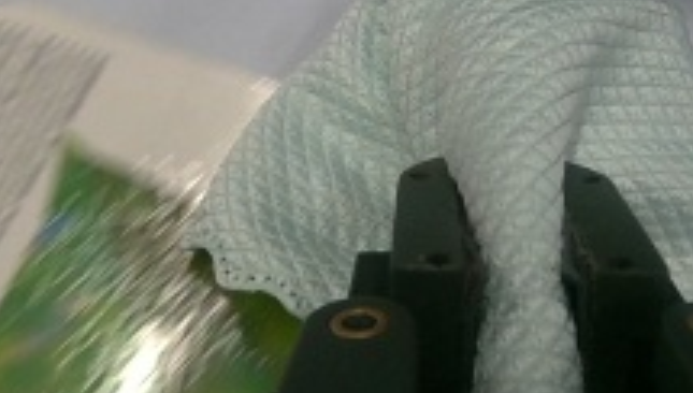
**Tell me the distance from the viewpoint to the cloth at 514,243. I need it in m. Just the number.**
0.084

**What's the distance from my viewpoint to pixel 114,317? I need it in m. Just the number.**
0.111

